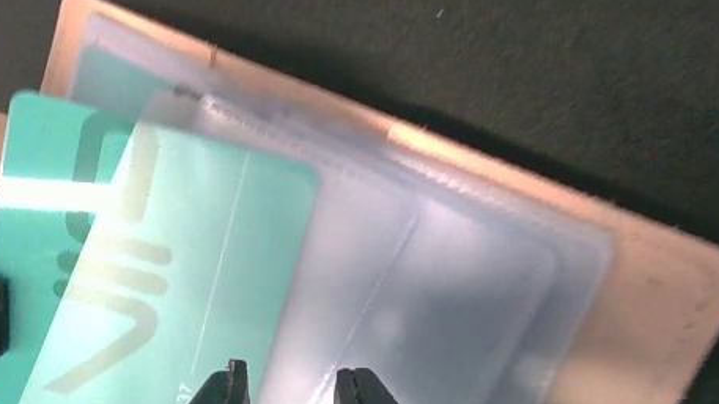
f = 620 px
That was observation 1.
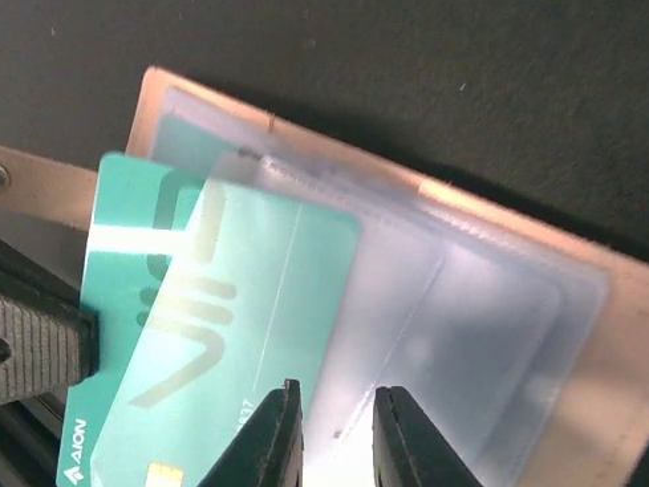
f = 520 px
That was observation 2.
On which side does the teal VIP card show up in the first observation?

Left.

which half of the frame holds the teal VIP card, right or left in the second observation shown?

Left.

